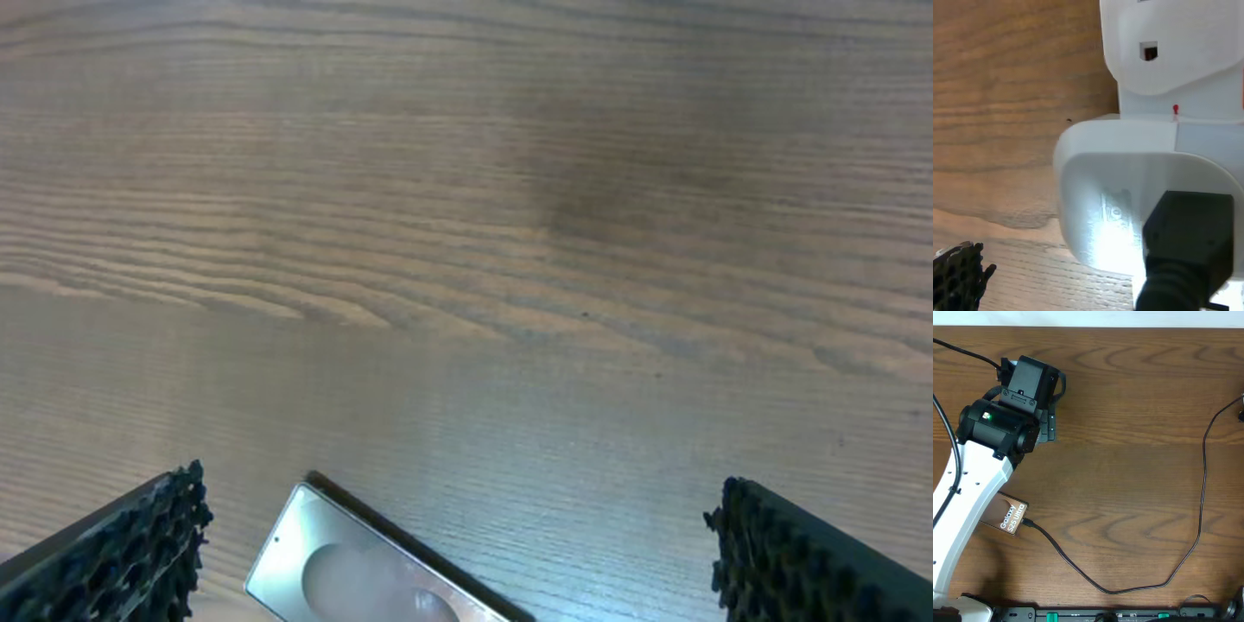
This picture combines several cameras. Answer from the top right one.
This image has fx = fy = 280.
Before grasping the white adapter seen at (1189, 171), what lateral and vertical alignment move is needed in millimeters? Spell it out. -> Right nineteen millimetres, then up thirty-nine millimetres.
